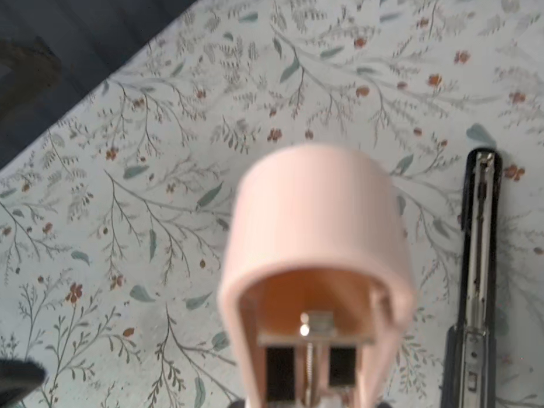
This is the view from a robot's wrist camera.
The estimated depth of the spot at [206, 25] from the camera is 569 mm.
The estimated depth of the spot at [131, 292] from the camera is 392 mm.
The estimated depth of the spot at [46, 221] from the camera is 478 mm.
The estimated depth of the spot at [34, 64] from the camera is 144 mm.
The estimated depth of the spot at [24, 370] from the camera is 95 mm.
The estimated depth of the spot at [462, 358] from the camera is 244 mm.
